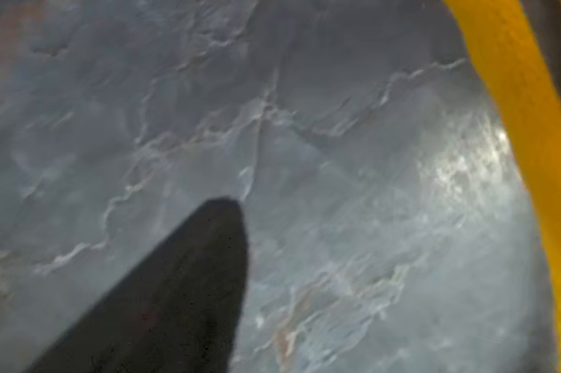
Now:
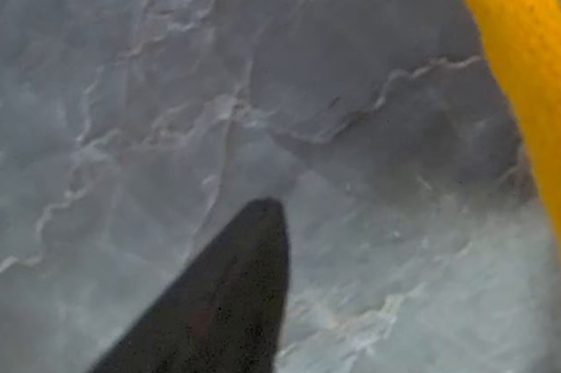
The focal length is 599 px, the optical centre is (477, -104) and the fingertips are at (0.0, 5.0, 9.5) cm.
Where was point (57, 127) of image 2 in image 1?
[119, 131]
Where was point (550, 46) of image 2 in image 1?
[514, 40]
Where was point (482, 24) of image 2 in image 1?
[463, 27]
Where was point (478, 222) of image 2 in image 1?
[469, 199]
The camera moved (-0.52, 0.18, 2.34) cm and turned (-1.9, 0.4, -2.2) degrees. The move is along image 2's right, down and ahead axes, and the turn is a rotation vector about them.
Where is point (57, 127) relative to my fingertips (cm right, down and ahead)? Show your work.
Same point in image 1: (119, 131)
Lens distortion: small
Corrected for the turn = (119, 131) rotated by (1.9, -0.4, 2.2) degrees = (109, 96)
Disparity in x = 109 - 57 = 52 px
Pixels from centre = 109 - 477 = -368 px
Depth = (focal length * move right - pixels from centre * move ahead) / disparity = (599 * (-0.52) - (-368) * 2.34) / 52 = (-311.48 - (-861.12)) / 52 = 549.64 / 52 = 10.6 cm
Right of the camera: about -7.5 cm
Down from the camera: about 3.8 cm
From the fingertips = (right, down, depth) - fingertips = (-7.5, 3.8, 10.6) - (0.0, 5.0, 9.5) = (-7.5, -1.2, 1.1) cm
Would the fingertips close on that exact spot? no
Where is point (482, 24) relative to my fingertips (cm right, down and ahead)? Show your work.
Same point in image 1: (463, 27)
Lens distortion: small
Corrected for the turn = (463, 27) rotated by (1.9, -0.4, 2.2) degrees = (454, 6)
Disparity in x = 454 - 482 = -28 px
Pixels from centre = 454 - 477 = -23 px
Depth = (focal length * move right - pixels from centre * move ahead) / disparity = (599 * (-0.52) - (-23) * 2.34) / (-28) = (-311.48 - (-53.82)) / (-28) = -257.66 / (-28) = 9.2 cm
Right of the camera: about 0.1 cm
Down from the camera: about 1.8 cm
From the fingertips = (right, down, depth) - fingertips = (0.1, 1.8, 9.2) - (0.0, 5.0, 9.5) = (0.1, -3.2, -0.3) cm
Would the fingertips close on that exact spot? no
